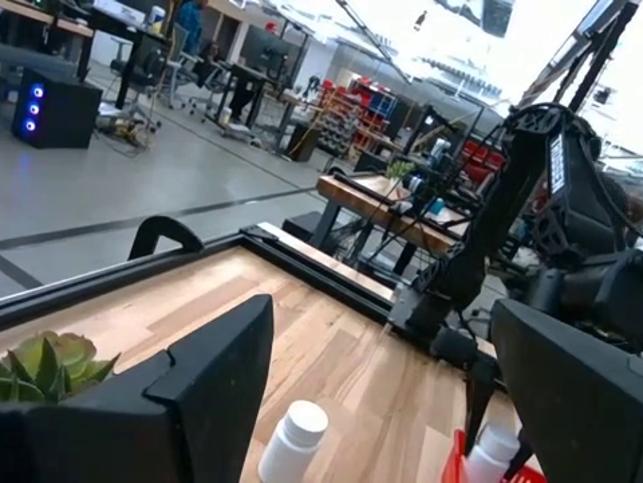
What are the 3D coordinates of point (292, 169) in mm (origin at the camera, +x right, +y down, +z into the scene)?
(-322, -827, 5058)

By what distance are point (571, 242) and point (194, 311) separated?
1.465 ft

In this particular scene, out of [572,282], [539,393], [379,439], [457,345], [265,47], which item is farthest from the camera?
[265,47]

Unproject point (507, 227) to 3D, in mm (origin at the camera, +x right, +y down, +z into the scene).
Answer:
(287, -22, 652)

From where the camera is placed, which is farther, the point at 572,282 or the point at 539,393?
the point at 572,282

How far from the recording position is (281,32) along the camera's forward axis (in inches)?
199.34

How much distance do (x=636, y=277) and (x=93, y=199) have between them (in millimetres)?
3009

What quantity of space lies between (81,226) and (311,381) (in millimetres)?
2352

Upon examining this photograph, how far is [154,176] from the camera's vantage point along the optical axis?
3.613 metres

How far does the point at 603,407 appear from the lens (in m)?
0.065

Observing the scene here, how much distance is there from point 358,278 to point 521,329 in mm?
793

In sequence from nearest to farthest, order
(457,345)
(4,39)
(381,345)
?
1. (457,345)
2. (381,345)
3. (4,39)

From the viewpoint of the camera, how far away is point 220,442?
7.5cm

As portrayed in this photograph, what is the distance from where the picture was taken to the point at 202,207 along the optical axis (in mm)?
3417

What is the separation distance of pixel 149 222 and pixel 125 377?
656 millimetres

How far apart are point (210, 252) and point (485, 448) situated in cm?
49.8

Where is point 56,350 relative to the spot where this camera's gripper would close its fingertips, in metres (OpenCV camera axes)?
(-0.203, 0.057, 0.206)

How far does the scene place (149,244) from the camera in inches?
26.85

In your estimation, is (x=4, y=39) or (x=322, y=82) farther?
(x=322, y=82)

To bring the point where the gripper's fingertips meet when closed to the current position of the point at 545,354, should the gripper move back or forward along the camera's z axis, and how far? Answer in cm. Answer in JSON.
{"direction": "back", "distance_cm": 2.8}

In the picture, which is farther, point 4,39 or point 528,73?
point 528,73

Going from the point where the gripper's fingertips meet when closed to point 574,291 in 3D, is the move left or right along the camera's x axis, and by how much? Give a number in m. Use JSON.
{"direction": "right", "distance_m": 0.216}

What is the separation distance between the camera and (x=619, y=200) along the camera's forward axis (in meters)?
0.476

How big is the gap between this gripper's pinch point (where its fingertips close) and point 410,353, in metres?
0.621

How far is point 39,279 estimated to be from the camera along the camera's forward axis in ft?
6.309

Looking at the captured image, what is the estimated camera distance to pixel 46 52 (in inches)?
132.48

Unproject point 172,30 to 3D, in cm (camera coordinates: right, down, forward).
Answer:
(-131.8, -187.3, 393.6)
